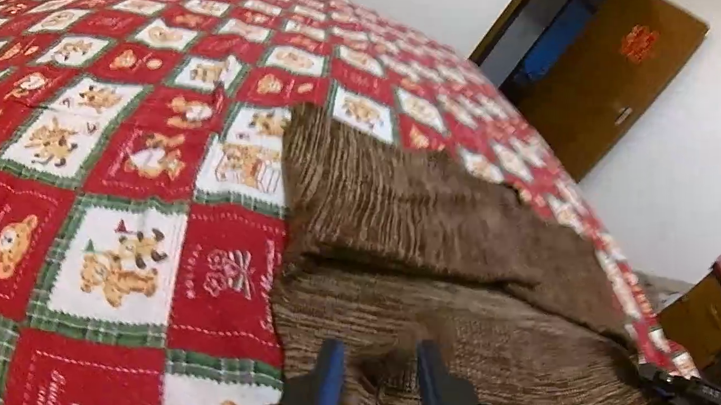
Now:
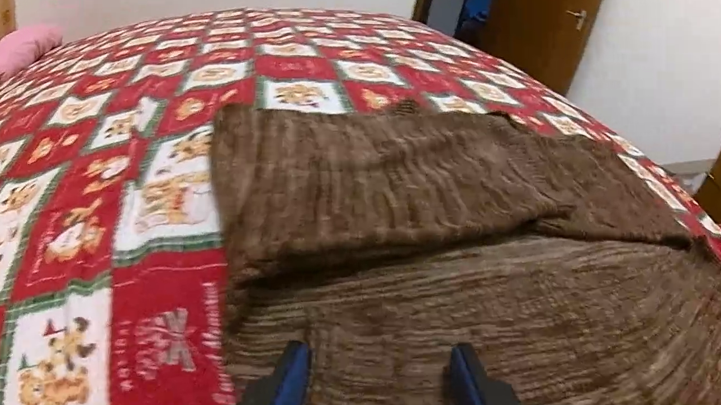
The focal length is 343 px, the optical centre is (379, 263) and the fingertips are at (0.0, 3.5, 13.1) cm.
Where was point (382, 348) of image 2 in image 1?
[378, 327]
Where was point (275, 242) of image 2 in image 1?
[331, 233]
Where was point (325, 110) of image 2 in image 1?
[378, 134]
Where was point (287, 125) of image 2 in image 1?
[351, 141]
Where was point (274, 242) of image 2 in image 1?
[331, 233]
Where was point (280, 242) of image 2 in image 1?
[335, 234]
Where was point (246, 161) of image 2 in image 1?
[317, 159]
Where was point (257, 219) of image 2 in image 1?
[321, 212]
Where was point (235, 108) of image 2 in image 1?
[313, 108]
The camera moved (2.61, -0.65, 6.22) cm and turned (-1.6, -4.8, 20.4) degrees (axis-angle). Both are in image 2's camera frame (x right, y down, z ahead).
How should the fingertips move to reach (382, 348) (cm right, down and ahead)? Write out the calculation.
In image 1: (378, 327)
Lens distortion: small
Without the rotation = (378, 327) rotated by (1.6, 4.8, -20.4) degrees = (427, 309)
Parallax in x = 427 - 382 = 45 px
Pixels from centre = 427 - 379 = 48 px
Depth = (focal length * move right - pixels from centre * move ahead) / parallax = (343 * 2.61 - 48 * 6.22) / 45 = (895.23 - 298.56) / 45 = 596.67 / 45 = 13.3 cm
Right of the camera = (x - centre x) * depth / focal length = (382 - 379) * 13.3 / 343 = 0.1 cm
Down from the camera = (y - centre y) * depth / focal length = (348 - 263) * 13.3 / 343 = 3.3 cm
Offset = (right, down, depth) - fingertips = (0.1, 3.3, 13.3) - (0.0, 3.5, 13.1) = (0.1, -0.2, 0.2) cm
Between the fingers? yes
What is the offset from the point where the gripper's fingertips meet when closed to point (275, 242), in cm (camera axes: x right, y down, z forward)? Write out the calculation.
In image 1: (331, 233)
Lens distortion: small
Without the rotation = (331, 233) rotated by (1.6, 4.8, -20.4) degrees = (350, 237)
Parallax in x = 350 - 275 = 75 px
Pixels from centre = 350 - 379 = -29 px
Depth = (focal length * move right - pixels from centre * move ahead) / parallax = (343 * 2.61 - (-29) * 6.22) / 75 = (895.23 - (-180.38)) / 75 = 1075.61 / 75 = 14.3 cm
Right of the camera = (x - centre x) * depth / focal length = (275 - 379) * 14.3 / 343 = -4.3 cm
Down from the camera = (y - centre y) * depth / focal length = (242 - 263) * 14.3 / 343 = -0.9 cm
Offset = (right, down, depth) - fingertips = (-4.3, -0.9, 14.3) - (0.0, 3.5, 13.1) = (-4.3, -4.4, 1.2) cm
Between the fingers? no
